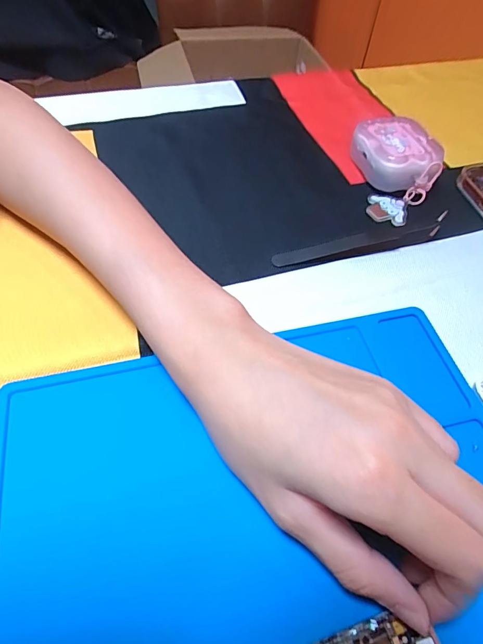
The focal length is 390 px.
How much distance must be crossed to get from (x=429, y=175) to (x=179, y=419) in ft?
0.776

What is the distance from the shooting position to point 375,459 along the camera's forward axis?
122 millimetres

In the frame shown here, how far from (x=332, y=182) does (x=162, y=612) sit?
0.927 feet

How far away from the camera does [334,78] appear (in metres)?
0.382

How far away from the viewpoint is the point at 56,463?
184 millimetres

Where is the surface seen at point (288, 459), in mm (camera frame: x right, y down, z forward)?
(16, 47, 136)

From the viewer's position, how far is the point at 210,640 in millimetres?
142

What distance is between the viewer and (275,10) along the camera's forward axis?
1.032 meters

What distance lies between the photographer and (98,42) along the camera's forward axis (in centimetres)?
108.0

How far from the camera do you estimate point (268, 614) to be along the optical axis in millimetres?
146

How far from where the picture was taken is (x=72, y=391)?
193 millimetres

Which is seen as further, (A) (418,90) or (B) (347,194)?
(A) (418,90)

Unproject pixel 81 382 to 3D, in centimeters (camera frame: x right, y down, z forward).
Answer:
(-7.9, 3.0, 19.5)

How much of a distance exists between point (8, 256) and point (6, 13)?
122.5cm

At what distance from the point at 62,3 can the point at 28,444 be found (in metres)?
1.244

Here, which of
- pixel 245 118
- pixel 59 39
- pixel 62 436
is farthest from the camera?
pixel 59 39

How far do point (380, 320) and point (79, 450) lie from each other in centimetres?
17.2

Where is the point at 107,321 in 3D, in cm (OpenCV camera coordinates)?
(-7.4, 0.0, 21.9)

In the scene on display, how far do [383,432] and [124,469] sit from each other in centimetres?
12.1

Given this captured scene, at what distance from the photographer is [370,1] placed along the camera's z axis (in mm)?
1219

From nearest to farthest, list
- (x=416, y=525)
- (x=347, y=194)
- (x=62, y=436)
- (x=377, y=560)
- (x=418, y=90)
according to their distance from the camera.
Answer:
(x=416, y=525)
(x=377, y=560)
(x=62, y=436)
(x=347, y=194)
(x=418, y=90)

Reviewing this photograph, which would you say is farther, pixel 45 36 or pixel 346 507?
pixel 45 36

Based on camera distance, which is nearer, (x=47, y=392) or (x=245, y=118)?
(x=47, y=392)
